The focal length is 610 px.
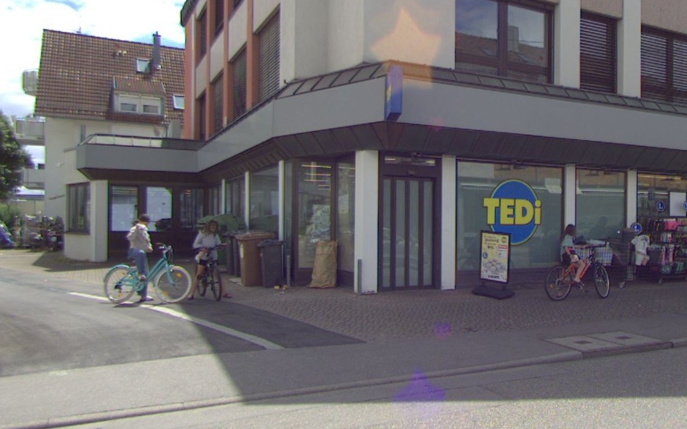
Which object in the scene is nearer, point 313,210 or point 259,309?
point 259,309

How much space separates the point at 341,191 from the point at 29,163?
1413 inches

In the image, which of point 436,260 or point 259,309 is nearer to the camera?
point 259,309

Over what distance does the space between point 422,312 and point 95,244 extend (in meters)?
14.9

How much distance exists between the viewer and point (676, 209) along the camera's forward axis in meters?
14.3

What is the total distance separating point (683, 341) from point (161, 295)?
8.10 meters

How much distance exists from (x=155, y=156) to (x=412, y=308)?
1428 cm

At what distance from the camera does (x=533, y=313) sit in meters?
9.40

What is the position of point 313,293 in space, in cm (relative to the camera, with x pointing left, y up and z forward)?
(48, -132, 1083)

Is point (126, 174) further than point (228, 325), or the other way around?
point (126, 174)

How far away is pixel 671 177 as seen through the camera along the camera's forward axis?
16332 millimetres

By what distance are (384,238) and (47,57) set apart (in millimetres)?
34459

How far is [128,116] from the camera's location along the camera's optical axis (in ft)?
123

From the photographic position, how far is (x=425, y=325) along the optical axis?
8688mm

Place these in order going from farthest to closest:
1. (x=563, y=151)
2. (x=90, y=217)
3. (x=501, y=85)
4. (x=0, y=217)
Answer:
(x=0, y=217), (x=90, y=217), (x=563, y=151), (x=501, y=85)

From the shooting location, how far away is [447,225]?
466 inches

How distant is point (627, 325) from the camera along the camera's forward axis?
8.70m

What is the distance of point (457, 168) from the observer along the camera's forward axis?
12077 mm

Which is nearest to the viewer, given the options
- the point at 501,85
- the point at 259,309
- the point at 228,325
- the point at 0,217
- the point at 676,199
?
the point at 228,325

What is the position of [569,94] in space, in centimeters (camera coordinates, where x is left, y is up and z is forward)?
(-451, 232, 1181)

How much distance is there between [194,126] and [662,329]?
20.7 meters

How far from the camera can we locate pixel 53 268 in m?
18.4

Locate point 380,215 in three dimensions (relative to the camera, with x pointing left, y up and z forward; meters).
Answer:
(-0.72, -0.01, 11.55)
